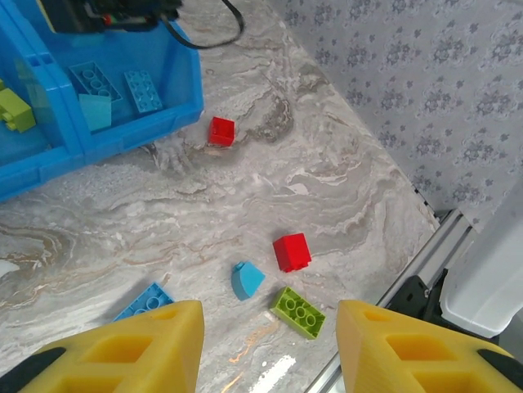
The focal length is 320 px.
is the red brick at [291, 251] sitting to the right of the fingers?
yes
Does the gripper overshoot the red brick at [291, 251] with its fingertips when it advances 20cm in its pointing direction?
no
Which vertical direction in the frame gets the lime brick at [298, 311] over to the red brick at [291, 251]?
up
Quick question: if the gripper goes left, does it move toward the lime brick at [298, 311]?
no
